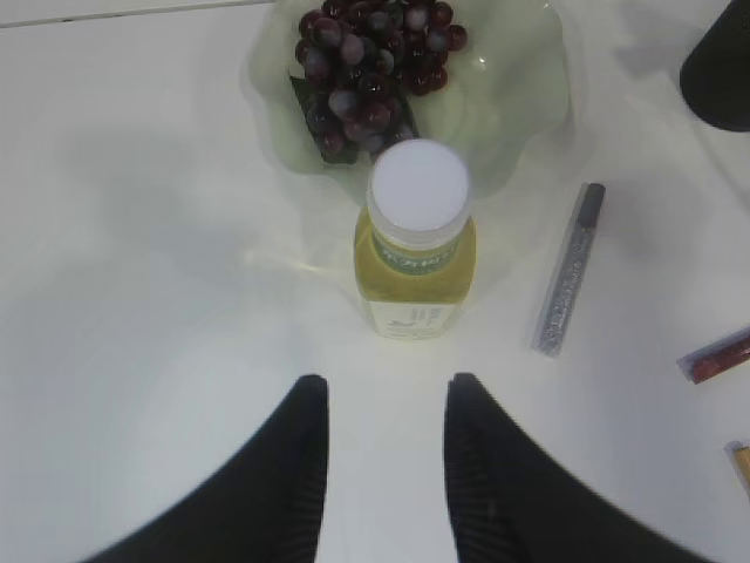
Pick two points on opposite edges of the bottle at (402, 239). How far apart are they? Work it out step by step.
Real span ≈ 5.8 cm
Edge pixels: (355, 239), (475, 239)
Apparent span = 475 − 355 = 120 px
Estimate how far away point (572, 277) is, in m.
0.404
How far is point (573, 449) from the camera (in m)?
0.379
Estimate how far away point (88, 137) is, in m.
0.455
